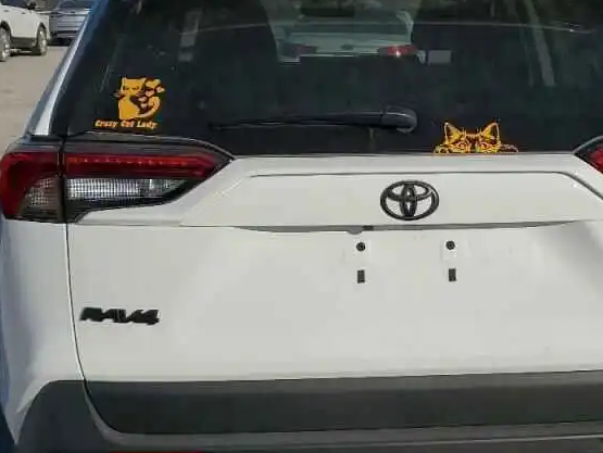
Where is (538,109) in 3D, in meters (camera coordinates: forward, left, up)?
(2.73, -0.59, 0.29)

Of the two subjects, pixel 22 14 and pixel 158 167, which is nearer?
pixel 158 167

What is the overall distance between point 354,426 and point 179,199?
673mm

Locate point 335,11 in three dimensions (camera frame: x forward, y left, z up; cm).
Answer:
(305, -9, 59)

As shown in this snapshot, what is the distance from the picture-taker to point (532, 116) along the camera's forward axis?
270 centimetres

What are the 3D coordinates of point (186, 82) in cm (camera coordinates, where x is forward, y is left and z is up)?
(281, 29, 36)

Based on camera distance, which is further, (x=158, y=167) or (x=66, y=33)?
(x=66, y=33)

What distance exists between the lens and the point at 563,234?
2593mm

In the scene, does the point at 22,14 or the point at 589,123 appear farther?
the point at 22,14

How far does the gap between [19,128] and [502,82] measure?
12067 mm

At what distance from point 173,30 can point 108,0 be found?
0.21 metres

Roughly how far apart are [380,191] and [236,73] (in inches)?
21.9

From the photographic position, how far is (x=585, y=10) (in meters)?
2.99

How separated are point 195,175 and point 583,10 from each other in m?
1.21

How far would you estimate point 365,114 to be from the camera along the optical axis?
2.68m

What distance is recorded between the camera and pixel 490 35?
2.96 metres

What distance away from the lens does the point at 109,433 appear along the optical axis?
2.62 m

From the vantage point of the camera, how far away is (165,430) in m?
2.62

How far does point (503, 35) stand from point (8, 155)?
51.7 inches

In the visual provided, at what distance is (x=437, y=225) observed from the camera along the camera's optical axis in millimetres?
2562

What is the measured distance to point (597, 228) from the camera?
2589 millimetres
